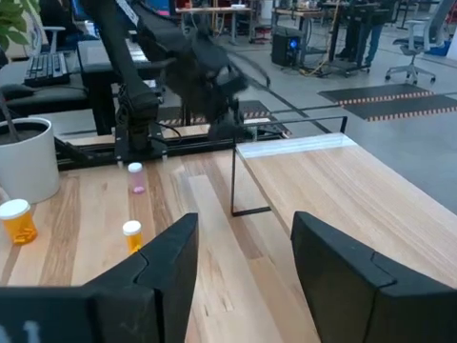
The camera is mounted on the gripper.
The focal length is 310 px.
Prompt: State whether the tiny pink white-capped bottle near (135, 168) lies to the right or left of the white pot near (21, 162) as seen in the image.
Response: Right.

Prompt: If the robot picked up the tiny pink white-capped bottle near (135, 168), which horizontal direction would it need to carry it to reach the small orange bottle near (13, 213)?
Response: Left.

